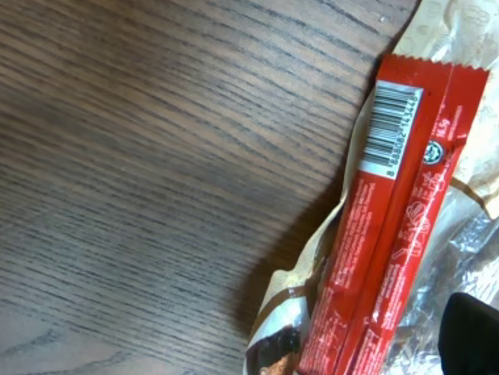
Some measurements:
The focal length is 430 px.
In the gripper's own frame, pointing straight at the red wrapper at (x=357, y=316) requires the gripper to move down.
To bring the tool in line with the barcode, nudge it right.
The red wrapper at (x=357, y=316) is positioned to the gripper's right.
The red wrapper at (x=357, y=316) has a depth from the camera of 0.15 m.
